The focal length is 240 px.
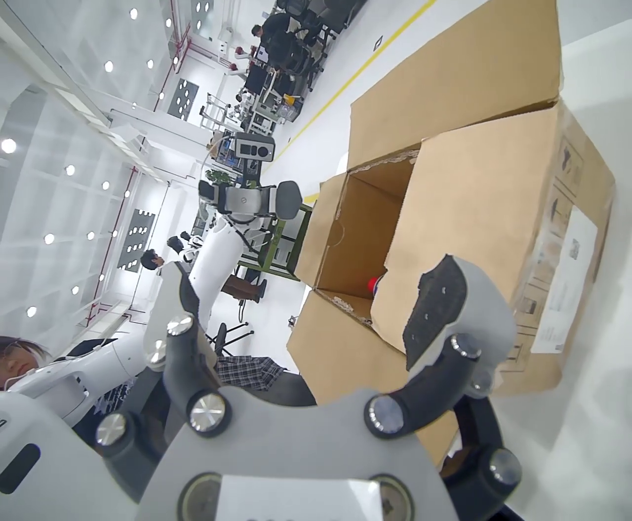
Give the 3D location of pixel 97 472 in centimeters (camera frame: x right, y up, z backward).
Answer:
(-29.7, -30.9, -29.1)

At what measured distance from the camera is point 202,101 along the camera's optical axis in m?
5.671

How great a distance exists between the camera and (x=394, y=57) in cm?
205.2

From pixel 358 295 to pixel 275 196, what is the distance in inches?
10.38

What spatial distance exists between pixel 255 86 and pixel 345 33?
183.5 centimetres

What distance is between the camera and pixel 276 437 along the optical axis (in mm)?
53

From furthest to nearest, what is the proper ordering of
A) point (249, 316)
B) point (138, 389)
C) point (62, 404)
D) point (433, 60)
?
1. point (249, 316)
2. point (62, 404)
3. point (433, 60)
4. point (138, 389)

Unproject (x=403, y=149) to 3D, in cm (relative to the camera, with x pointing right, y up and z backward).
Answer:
(12.8, 14.0, -31.0)

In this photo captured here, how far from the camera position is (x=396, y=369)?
22.9 cm

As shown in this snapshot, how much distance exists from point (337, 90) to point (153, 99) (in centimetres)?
495.8

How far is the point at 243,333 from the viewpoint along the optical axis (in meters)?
3.432

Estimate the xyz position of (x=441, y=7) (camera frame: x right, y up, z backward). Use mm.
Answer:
(1041, 1926, -1618)

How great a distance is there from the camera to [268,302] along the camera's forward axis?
306.4cm

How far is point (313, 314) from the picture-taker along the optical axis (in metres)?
0.404

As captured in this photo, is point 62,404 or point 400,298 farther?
point 62,404

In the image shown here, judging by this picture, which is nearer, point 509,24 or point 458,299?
point 458,299

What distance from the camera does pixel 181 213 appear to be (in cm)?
609.1

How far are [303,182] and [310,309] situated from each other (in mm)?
3019

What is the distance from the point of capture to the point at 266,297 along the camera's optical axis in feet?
10.453

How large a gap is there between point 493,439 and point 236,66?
281.79 inches

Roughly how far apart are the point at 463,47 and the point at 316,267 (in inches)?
14.57

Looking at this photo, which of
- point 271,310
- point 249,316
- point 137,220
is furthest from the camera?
point 137,220

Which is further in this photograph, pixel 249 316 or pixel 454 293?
pixel 249 316
